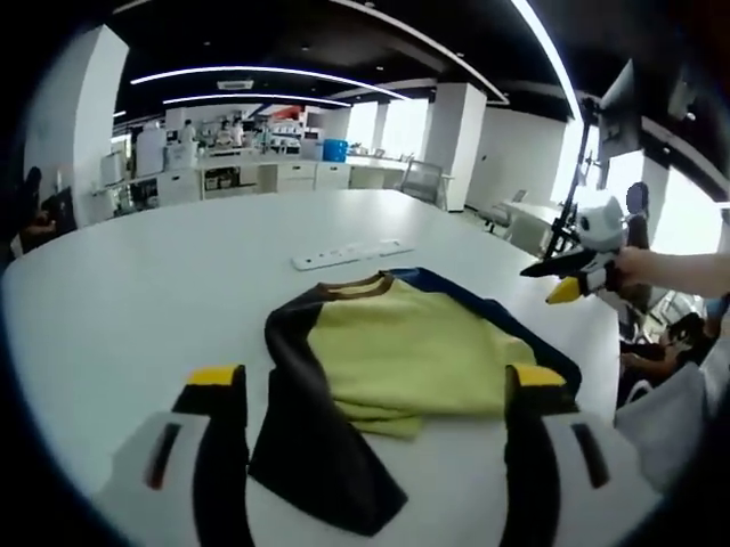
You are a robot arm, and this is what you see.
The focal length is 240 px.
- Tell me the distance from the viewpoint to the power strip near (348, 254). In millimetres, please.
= 499
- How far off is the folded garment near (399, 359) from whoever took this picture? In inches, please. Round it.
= 11
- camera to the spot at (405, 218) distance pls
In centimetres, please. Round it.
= 81
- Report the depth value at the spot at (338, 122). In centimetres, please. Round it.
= 585
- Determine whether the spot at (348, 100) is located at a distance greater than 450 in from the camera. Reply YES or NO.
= NO
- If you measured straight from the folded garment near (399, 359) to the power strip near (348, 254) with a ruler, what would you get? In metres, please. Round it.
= 0.28
